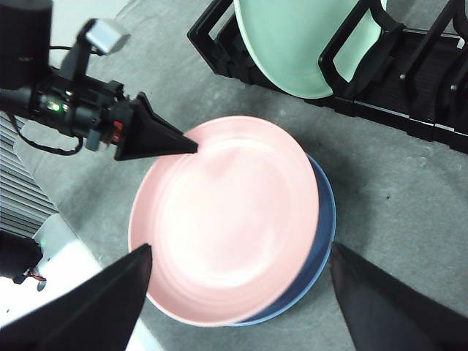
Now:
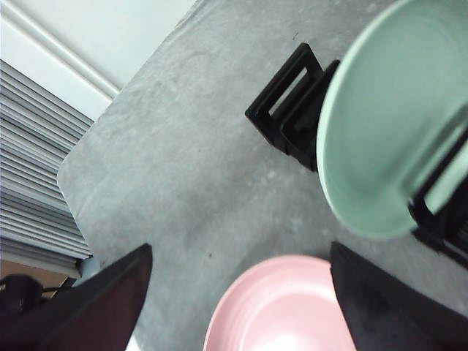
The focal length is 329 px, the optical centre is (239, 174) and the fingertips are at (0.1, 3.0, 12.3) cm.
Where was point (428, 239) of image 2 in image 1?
[343, 105]
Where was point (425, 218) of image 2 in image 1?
[336, 81]
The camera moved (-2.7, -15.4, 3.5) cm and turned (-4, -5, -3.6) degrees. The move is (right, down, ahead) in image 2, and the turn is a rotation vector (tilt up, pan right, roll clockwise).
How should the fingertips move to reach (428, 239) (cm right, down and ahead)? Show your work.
In image 1: (343, 105)
Lens distortion: small
Without the rotation = (343, 105) rotated by (4, 5, 3.6) degrees = (383, 86)
Parallax in y = 86 - 239 = -153 px
Pixels from centre = 86 - 174 = -88 px
Depth = (focal length * move down - pixels from centre * move ahead) / parallax = (329 * (-15.4) - (-88) * 3.5) / (-153) = (-5066.6 - (-308)) / (-153) = -4758.6 / (-153) = 31.1 cm
Right of the camera ≈ 17.7 cm
Down from the camera ≈ 6.1 cm
Offset = (right, down, depth) - fingertips = (17.7, 6.1, 31.1) - (0.1, 3.0, 12.3) = (17.6, 3.1, 18.8) cm
Between the fingers? no
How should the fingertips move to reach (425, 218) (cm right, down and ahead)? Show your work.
In image 1: (336, 81)
Lens distortion: small
Without the rotation = (336, 81) rotated by (4, 5, 3.6) degrees = (377, 60)
Parallax in y = 60 - 218 = -158 px
Pixels from centre = 60 - 174 = -114 px
Depth = (focal length * move down - pixels from centre * move ahead) / parallax = (329 * (-15.4) - (-114) * 3.5) / (-158) = (-5066.6 - (-399)) / (-158) = -4667.6 / (-158) = 29.5 cm
Right of the camera ≈ 16.4 cm
Down from the camera ≈ 3.9 cm
Offset = (right, down, depth) - fingertips = (16.4, 3.9, 29.5) - (0.1, 3.0, 12.3) = (16.3, 0.9, 17.2) cm
Between the fingers? no
